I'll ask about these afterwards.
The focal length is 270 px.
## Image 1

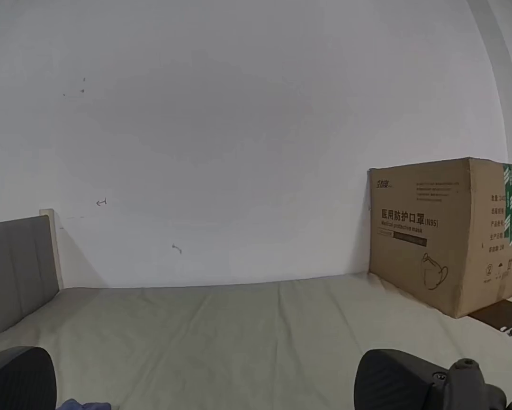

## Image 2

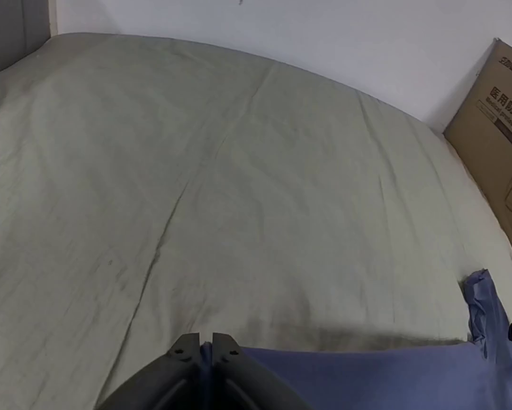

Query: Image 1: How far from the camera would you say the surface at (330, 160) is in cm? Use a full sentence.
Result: The surface at (330, 160) appears at a camera distance of 121.6 centimetres.
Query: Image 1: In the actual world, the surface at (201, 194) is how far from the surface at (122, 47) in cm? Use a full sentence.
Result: The vector from the surface at (201, 194) to the surface at (122, 47) has a length of 81.2 centimetres.
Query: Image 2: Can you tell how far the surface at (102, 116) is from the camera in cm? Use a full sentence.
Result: The distance between the lens and the surface at (102, 116) is 34.8 centimetres.
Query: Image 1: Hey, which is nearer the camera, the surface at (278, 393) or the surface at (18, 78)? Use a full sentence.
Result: Of the surface at (278, 393) and the surface at (18, 78), the shallower in depth is the surface at (278, 393).
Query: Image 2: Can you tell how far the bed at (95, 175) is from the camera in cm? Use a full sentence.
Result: From the look of it, the bed at (95, 175) is 26.9 centimetres from the camera.
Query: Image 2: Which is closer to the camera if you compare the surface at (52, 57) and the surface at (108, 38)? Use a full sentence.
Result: When the surface at (52, 57) and the surface at (108, 38) are compared by distance to the camera, the closer is the surface at (52, 57).
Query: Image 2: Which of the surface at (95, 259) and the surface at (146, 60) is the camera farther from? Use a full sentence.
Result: Depth comparison of the surface at (95, 259) and the surface at (146, 60): the farther is the surface at (146, 60).
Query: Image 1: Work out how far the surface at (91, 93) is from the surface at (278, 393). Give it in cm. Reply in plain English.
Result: Straight-line distance, the surface at (91, 93) to the surface at (278, 393): 133.5 centimetres.
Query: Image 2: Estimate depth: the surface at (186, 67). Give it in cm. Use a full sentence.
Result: The surface at (186, 67) appears at a camera distance of 55.1 centimetres.
